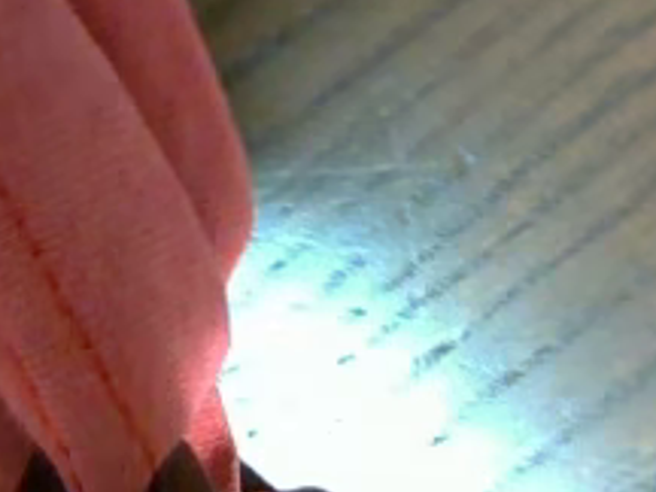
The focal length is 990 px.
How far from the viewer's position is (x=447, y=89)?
0.293ft

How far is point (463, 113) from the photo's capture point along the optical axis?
0.091 meters

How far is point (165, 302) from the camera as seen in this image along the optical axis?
0.289 feet

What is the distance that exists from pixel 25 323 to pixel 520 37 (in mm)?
49

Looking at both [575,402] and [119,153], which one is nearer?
[119,153]

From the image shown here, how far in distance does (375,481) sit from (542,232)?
0.030m

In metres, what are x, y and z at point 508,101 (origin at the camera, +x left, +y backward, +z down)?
(-0.015, -0.091, -0.013)

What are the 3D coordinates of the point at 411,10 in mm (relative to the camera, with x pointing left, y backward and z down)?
(-7, -85, -20)

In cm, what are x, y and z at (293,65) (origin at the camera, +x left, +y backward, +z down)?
(0.3, -8.4, -1.5)

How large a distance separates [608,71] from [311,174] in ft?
0.090

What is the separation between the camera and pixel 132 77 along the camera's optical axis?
8.0 cm

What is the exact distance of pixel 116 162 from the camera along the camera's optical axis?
0.268 ft

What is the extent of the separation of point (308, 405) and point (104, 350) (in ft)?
0.074

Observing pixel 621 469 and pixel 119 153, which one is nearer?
pixel 119 153

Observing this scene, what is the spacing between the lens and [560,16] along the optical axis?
8.9 cm

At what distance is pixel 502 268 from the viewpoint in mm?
99

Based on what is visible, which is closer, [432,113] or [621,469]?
[432,113]

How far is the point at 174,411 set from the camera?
91 mm

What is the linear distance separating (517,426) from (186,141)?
0.047 m

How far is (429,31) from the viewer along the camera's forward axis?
0.283 feet

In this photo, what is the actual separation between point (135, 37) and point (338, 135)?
0.020 meters
